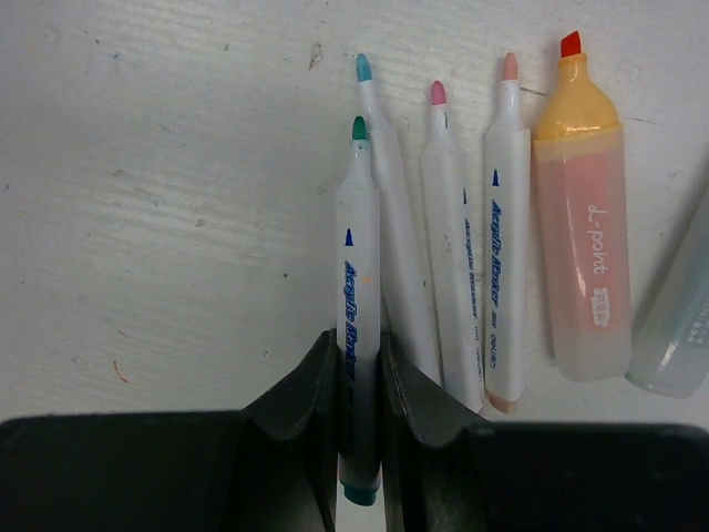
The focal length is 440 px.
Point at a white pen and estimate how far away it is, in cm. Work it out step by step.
Position in the image: (444, 174)
Opposite edges: (430, 248), (470, 245)
Size in the image = sqrt((470 - 430)^2 + (248 - 245)^2) = 40 px
Actual size ≈ 1.2 cm
Distance from the camera = focal length * actual size / size in the image = 440 * 1.2 / 40 = 13.2 cm
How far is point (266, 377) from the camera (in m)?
0.16
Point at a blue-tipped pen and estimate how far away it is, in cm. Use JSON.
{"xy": [362, 63], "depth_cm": 12.3}
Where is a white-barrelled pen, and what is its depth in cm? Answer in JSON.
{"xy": [507, 149], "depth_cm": 12.5}
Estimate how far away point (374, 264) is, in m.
0.12
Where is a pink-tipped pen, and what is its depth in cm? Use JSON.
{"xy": [511, 61], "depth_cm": 12.0}
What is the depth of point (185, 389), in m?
0.16
